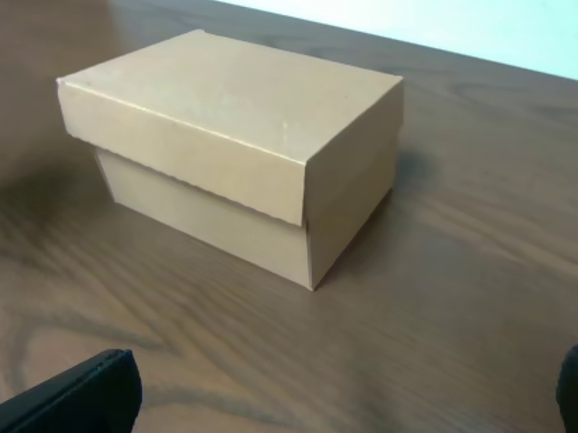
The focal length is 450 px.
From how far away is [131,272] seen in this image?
0.328 meters

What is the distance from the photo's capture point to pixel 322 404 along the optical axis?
0.242 metres

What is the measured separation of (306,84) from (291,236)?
4.10 inches

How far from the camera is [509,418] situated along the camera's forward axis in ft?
0.739

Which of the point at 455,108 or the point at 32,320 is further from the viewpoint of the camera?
the point at 455,108

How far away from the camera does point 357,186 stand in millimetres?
300

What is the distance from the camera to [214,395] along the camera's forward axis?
0.830ft

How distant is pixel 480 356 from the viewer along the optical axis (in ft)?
0.831

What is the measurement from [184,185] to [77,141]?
21.1 cm

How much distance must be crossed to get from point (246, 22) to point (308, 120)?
20.15 inches

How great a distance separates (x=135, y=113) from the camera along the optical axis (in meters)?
0.288

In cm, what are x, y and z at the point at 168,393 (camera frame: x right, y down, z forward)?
(-6.5, 9.8, 25.7)

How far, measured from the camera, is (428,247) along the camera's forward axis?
0.323 meters

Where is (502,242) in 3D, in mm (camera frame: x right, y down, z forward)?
(161, 19, 321)

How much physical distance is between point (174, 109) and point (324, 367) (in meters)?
0.178

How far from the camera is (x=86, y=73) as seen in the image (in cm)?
32.5

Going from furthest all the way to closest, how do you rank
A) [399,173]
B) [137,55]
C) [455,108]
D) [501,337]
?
[455,108] > [399,173] > [137,55] > [501,337]

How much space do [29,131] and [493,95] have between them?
50.0cm

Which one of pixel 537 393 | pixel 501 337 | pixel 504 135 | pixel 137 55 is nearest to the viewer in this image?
pixel 537 393

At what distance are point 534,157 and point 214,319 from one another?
1.057 feet

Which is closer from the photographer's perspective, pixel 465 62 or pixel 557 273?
pixel 557 273

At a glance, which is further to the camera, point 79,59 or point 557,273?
point 79,59

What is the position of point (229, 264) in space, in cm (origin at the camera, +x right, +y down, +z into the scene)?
(-4.1, 3.4, 32.6)
